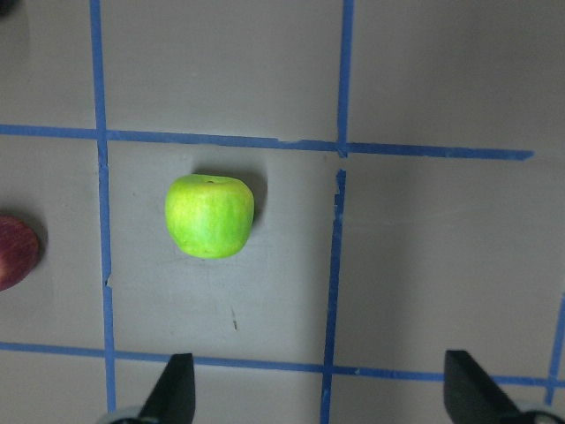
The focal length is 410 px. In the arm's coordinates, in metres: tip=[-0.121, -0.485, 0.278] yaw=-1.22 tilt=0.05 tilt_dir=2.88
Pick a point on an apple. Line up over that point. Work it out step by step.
Apple: pixel (208, 208)
Where the gripper would land: (305, 230)
Error right in the image ≈ -0.082 m
Error up in the image ≈ 0.035 m
Image right, in the arm's axes = (cos(yaw), sin(yaw)) = (cos(-1.22), sin(-1.22)) = (0.344, -0.939)
Image up, in the arm's axes = (-sin(yaw), cos(yaw)) = (0.939, 0.344)
Move = error right × image right + error up × image up = -0.082 × (0.344, -0.939) + 0.035 × (0.939, 0.344) = (0.005, 0.089) m
Target = tip + move = (-0.121, -0.485) + (0.005, 0.089) = (-0.116, -0.396) m
Length of the move = √(0.005² + 0.089²) = 0.089 m
Already lined up (within 0.02 m)? 0.089 ≥ 0.02, so no
